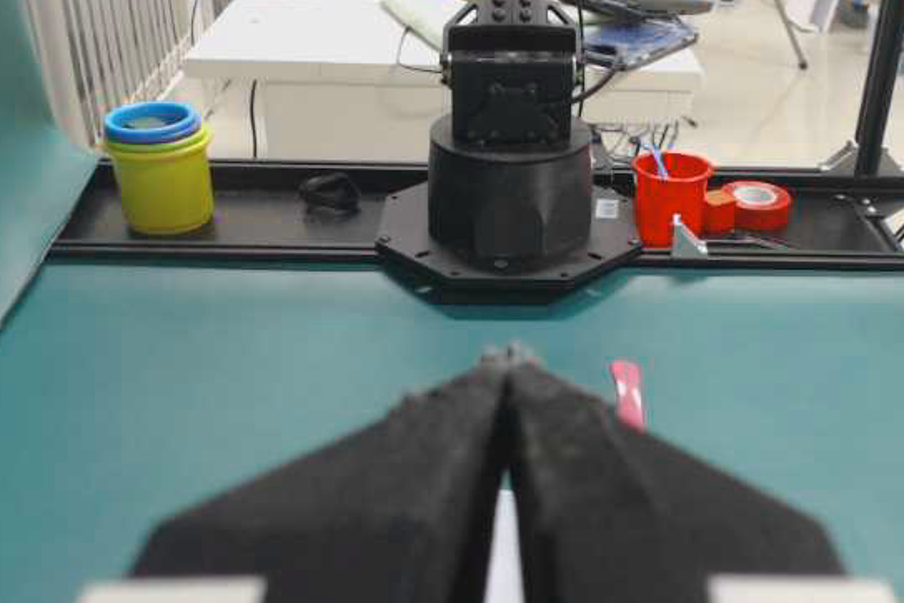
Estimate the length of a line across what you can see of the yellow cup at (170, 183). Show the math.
Actual span ≈ 7.1 cm
Opposite edges: (118, 191), (208, 178)
Span in the image = √((208 - 118)² + (191 - 178)²) = 91 px
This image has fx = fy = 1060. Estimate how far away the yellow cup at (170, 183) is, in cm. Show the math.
Depth = focal length × actual span / span in the image = 1060 × 7.1 / 91 = 82.7 cm
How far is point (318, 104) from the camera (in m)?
1.460
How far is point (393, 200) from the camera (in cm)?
86.5
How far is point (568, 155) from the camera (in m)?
0.750
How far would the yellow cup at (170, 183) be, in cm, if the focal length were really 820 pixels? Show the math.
Depth = focal length × actual span / span in the image = 820 × 7.1 / 91 = 64.0 cm
